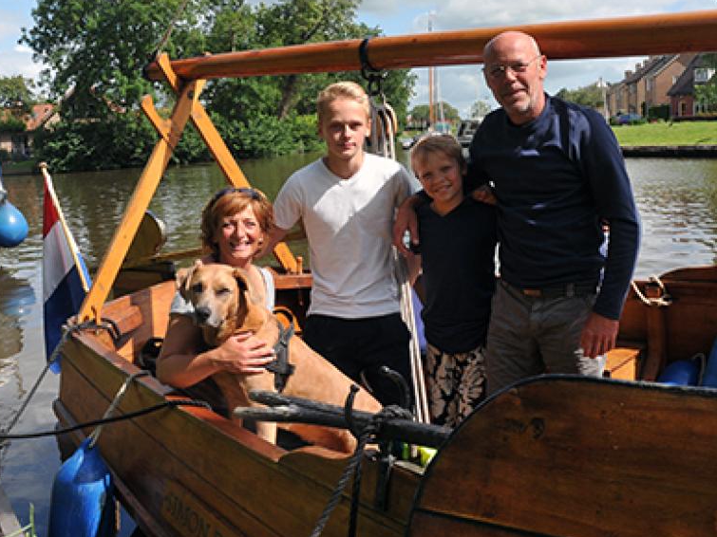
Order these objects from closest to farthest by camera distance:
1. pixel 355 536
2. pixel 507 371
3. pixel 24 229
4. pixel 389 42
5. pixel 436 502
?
pixel 436 502
pixel 355 536
pixel 507 371
pixel 389 42
pixel 24 229

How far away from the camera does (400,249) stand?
3.42m

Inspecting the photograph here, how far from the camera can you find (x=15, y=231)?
16.6 metres

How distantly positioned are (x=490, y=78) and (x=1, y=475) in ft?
18.1

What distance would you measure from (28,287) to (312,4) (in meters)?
50.8

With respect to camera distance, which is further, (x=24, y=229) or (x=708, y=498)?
(x=24, y=229)

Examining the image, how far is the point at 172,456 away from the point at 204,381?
1.34 ft

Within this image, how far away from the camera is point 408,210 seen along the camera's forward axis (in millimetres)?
3341

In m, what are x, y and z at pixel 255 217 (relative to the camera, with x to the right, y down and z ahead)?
(-0.47, -0.23, 3.49)

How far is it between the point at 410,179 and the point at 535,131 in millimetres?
907

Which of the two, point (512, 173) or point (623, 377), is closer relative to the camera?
point (512, 173)

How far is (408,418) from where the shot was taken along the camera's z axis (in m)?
2.36

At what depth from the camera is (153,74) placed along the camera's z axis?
5.17m

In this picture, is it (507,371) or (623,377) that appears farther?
(623,377)

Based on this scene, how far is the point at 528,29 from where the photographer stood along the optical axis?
3329 mm

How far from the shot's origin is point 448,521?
6.78 ft

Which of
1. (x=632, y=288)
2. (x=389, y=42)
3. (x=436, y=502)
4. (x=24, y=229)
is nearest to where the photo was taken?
(x=436, y=502)

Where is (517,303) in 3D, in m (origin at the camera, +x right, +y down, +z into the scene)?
(0.62, 0.14, 3.03)

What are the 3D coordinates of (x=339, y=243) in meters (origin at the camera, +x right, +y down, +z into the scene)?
(-0.09, -0.11, 3.49)

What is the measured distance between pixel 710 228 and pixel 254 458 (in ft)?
55.6

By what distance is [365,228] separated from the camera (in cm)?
349

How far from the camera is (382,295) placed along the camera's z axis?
3.55m

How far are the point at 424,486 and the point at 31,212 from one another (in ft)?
87.3
